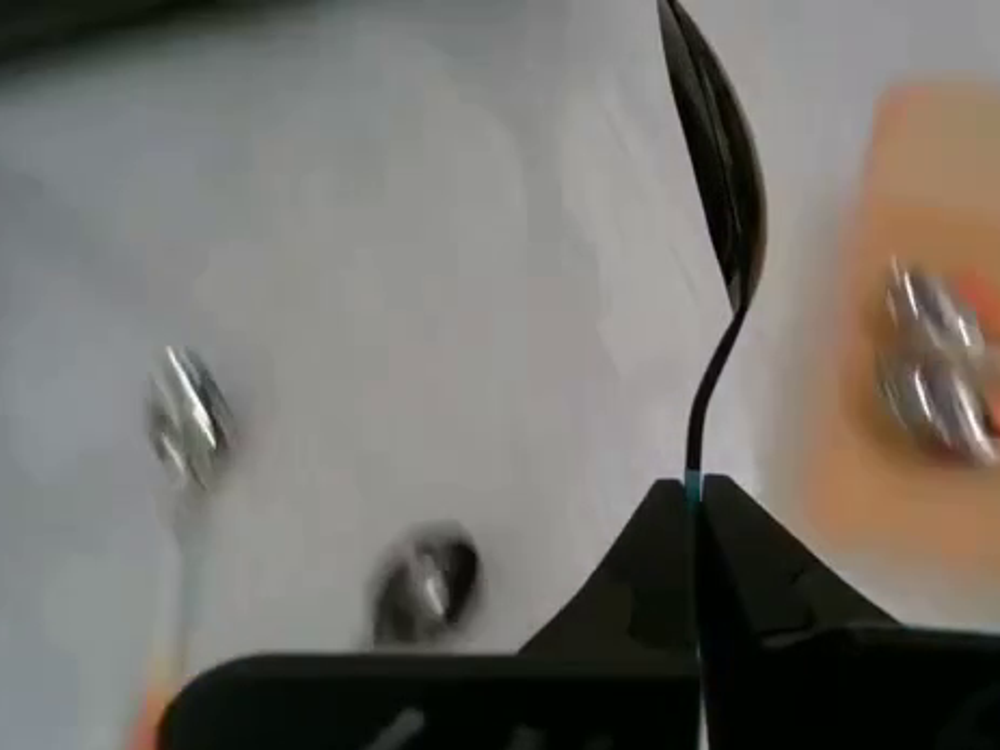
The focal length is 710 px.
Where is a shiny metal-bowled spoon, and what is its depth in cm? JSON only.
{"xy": [426, 586], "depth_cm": 26.5}
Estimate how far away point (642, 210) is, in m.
0.337
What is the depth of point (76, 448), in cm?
30.3
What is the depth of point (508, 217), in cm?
33.8
